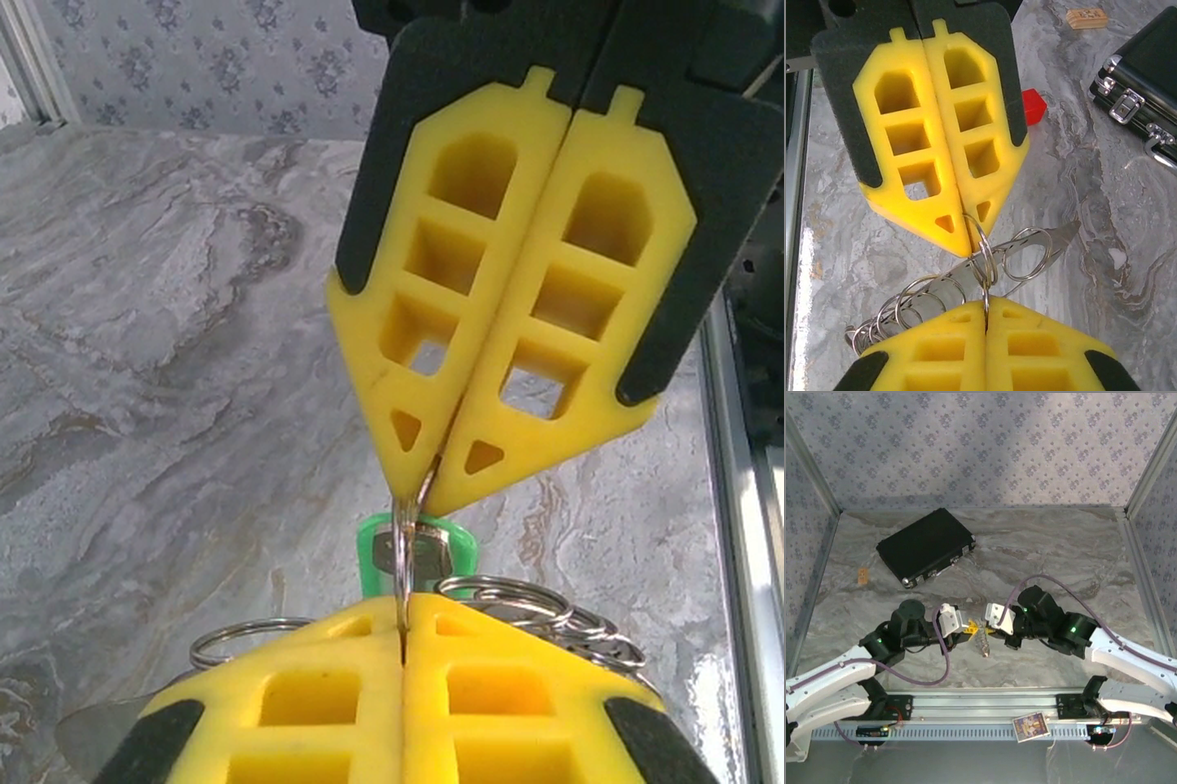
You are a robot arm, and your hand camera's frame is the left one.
Between the spot at x=754, y=179 and the spot at x=38, y=165, the one that lies farther from the camera is the spot at x=38, y=165.
Of the spot at x=613, y=423 and the spot at x=655, y=488, the one sitting further away is the spot at x=655, y=488.
Measured from the camera, the spot at x=160, y=522 is 32.4 centimeters away.
Measured from the camera, the spot at x=439, y=445 is 9.9 centimeters away.
The z-distance from the camera to the spot at x=458, y=618 is 8.2 centimeters.
